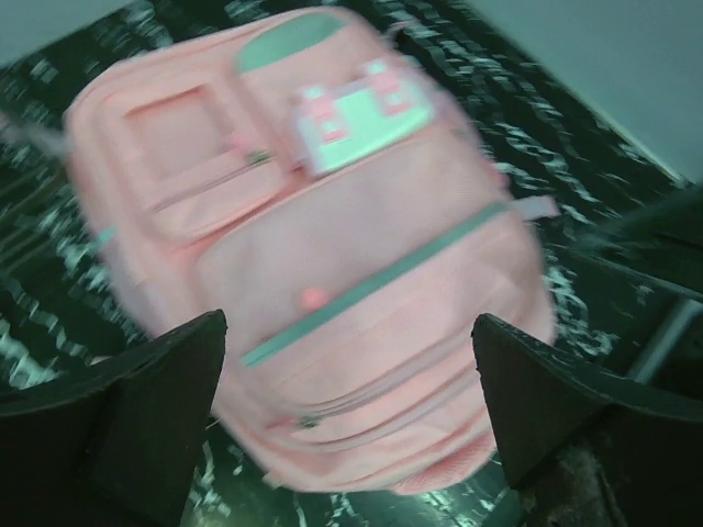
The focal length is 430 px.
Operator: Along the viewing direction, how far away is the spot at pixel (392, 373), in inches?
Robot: 11.0 in
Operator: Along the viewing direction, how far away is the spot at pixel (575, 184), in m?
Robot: 0.545 m
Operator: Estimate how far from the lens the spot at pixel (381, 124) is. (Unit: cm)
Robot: 33.9 cm
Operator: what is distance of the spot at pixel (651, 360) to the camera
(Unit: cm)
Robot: 48.2 cm
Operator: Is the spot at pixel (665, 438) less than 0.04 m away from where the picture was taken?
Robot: no
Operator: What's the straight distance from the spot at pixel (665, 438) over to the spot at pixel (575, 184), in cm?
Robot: 55.8 cm
